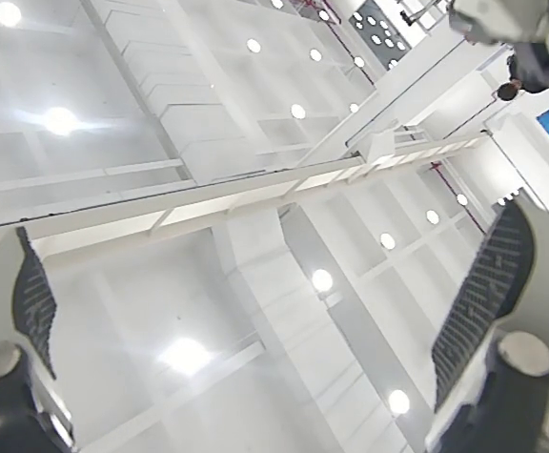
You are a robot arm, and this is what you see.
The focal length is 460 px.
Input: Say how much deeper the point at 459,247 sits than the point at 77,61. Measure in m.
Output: ~2.71 m
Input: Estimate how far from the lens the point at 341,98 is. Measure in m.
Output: ~7.03 m
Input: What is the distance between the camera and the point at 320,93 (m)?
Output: ~6.69 m
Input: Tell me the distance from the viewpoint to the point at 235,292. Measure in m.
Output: ~4.08 m
